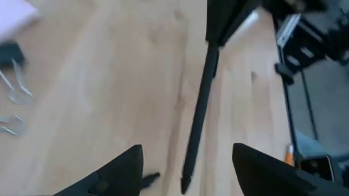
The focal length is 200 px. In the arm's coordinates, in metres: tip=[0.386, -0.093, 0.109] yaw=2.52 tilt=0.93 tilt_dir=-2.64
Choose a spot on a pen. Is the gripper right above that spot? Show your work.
Pen: at (196, 125)
Going straight down, the gripper lands at: (120, 179)
Offset right in the picture ≈ 0.034 m
Offset up in the picture ≈ 0.034 m
Picture right, in the arm's axes = (cos(yaw), sin(yaw)) = (cos(2.52), sin(2.52)) = (-0.813, 0.582)
Picture up, in the arm's axes = (-sin(yaw), cos(yaw)) = (-0.582, -0.813)
Move = offset right · picture right + offset up · picture up = 0.034 · (-0.813, 0.582) + 0.034 · (-0.582, -0.813) = (-0.047, -0.008) m
Goal = tip + move = (0.386, -0.093) + (-0.047, -0.008) = (0.339, -0.101) m
Length of the move = √((-0.047)² + (-0.008)²) = 0.048 m
Lined up (within 0.02 m)? 0.048 ≥ 0.02, so no
